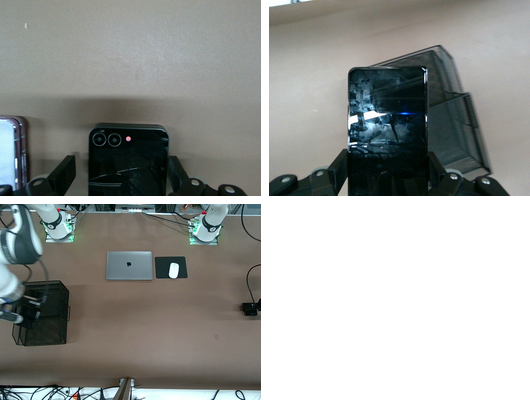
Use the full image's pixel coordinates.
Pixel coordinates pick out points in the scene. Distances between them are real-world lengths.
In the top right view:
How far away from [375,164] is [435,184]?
0.055m

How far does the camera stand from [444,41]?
48.3 centimetres

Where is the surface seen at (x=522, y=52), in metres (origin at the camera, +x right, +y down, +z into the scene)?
(0.397, -0.151, 0.508)

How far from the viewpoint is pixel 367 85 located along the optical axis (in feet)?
0.478

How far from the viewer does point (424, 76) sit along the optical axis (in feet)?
0.475

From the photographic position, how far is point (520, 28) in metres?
0.503

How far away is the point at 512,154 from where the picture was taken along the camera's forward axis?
52.8 cm

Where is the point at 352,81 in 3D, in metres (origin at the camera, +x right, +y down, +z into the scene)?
(-0.044, -0.016, 0.145)

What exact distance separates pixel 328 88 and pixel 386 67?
0.370 metres

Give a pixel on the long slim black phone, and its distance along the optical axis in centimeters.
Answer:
[386,122], 14.5 centimeters

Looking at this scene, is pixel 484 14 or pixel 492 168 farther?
pixel 492 168

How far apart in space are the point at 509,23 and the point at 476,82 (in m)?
0.216

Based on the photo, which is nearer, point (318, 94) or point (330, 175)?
point (330, 175)

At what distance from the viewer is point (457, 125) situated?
0.484 m

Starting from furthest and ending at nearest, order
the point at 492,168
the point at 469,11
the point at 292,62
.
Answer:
the point at 492,168
the point at 469,11
the point at 292,62

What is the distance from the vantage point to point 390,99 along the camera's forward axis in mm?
145

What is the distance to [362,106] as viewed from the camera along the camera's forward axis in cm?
14.5

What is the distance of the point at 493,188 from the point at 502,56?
0.526 meters
